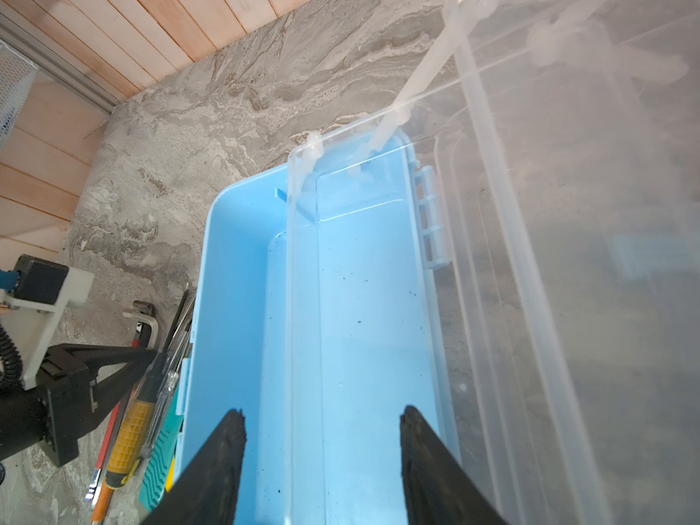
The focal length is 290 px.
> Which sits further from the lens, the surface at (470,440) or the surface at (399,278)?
the surface at (399,278)
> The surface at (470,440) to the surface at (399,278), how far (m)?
0.098 m
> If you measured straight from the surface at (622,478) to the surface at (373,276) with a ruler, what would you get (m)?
0.153 m
